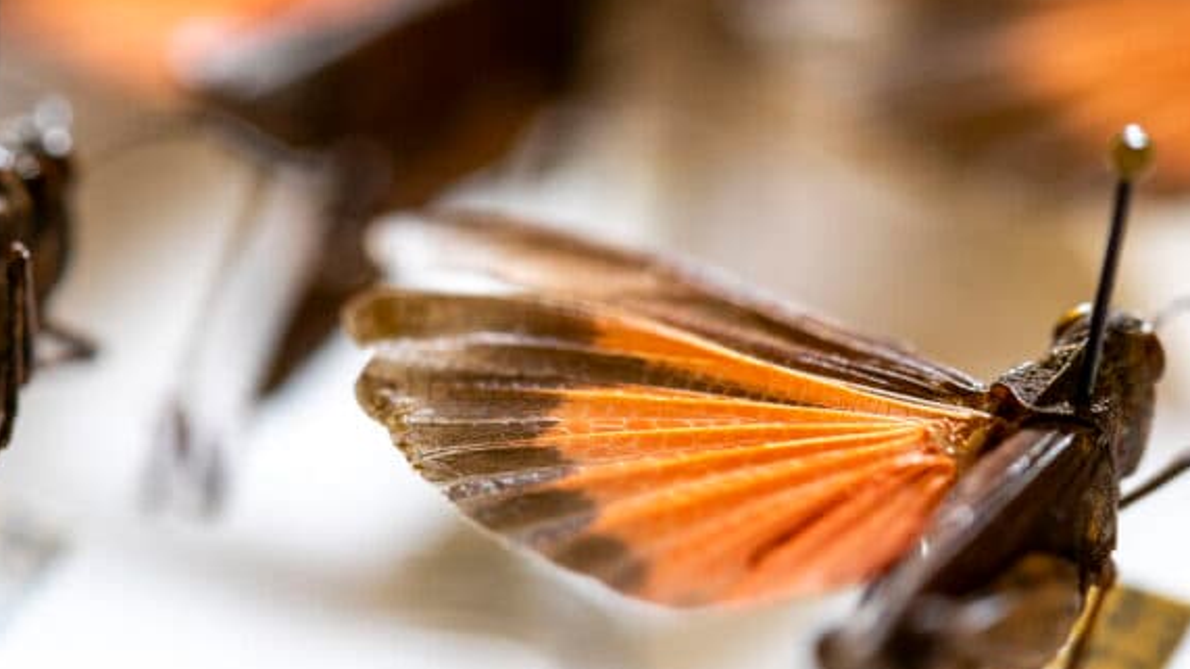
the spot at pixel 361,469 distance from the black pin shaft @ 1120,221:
0.07 meters
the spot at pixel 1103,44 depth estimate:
0.22 meters
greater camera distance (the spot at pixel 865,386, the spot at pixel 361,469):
The spot at pixel 361,469
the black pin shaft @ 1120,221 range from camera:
0.15 meters
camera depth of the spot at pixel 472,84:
0.21 meters
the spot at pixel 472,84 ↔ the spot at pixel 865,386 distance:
0.06 meters
